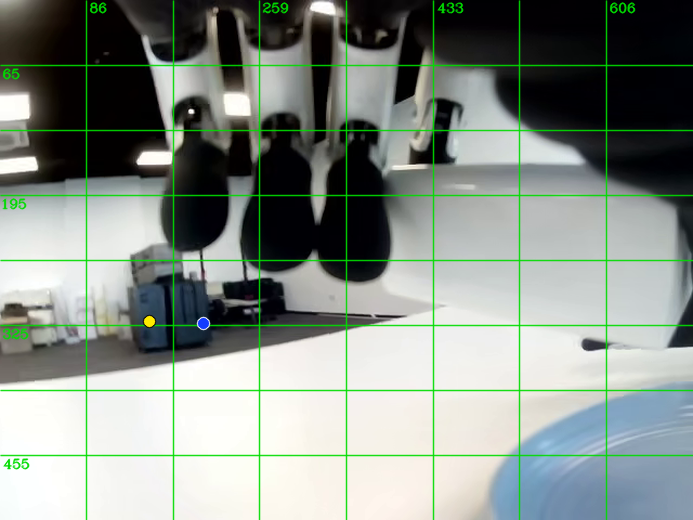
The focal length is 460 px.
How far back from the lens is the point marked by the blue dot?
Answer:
16.0 feet
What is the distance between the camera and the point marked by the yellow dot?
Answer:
15.1 feet
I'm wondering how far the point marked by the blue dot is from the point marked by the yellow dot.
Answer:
2.0 feet
